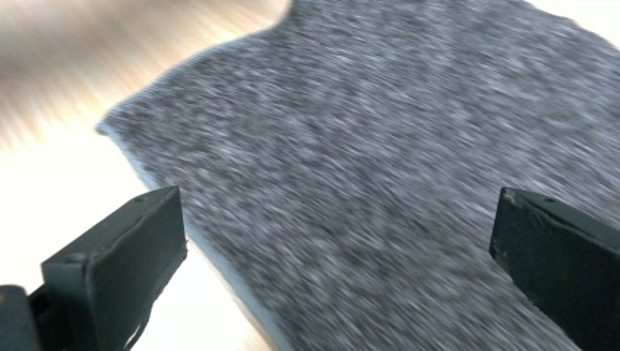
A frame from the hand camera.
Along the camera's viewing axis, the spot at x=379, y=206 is 16cm out.
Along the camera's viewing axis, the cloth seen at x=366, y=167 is 17cm out.
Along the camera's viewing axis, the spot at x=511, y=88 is 19cm out.
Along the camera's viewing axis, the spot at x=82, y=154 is 18cm out.
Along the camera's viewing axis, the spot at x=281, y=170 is 17cm out.
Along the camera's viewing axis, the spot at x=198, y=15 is 23cm out.
